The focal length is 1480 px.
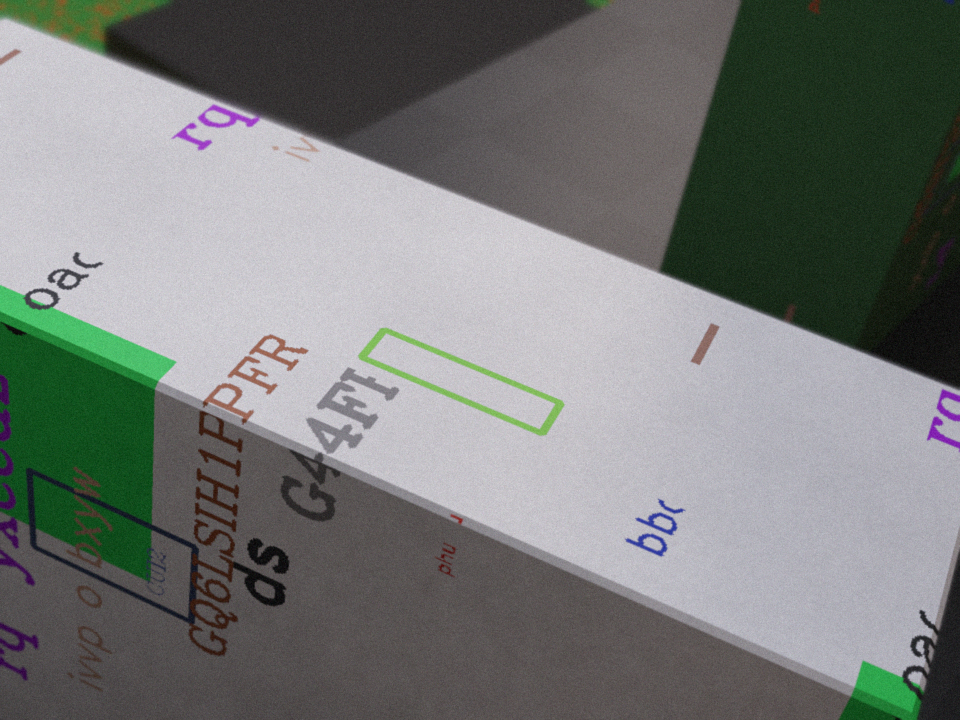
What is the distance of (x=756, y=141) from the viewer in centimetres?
33.9

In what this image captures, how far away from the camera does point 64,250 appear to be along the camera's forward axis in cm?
20.1

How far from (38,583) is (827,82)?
0.20m

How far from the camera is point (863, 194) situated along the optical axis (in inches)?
12.91

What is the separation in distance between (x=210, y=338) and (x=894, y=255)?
18.9cm

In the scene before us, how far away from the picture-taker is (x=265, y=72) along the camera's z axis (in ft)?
5.84

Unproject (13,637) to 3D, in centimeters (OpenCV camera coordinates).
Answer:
(-7.3, 4.3, 23.2)

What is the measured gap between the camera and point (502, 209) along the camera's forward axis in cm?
38.7

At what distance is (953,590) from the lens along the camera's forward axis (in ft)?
1.02

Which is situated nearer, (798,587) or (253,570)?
(798,587)

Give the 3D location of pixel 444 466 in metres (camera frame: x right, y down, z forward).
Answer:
(-0.004, 0.013, 0.181)

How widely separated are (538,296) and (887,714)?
0.248 feet

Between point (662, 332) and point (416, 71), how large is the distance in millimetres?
1670

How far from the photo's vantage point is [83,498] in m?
0.20

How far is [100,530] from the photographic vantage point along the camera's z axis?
20.6 centimetres

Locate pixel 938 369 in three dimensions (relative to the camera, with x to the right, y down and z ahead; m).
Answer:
(0.113, 0.002, 0.366)

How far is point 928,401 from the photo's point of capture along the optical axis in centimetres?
20.6

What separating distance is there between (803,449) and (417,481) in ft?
0.17

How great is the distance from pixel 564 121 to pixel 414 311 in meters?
0.23

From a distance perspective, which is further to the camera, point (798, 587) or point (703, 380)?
point (703, 380)
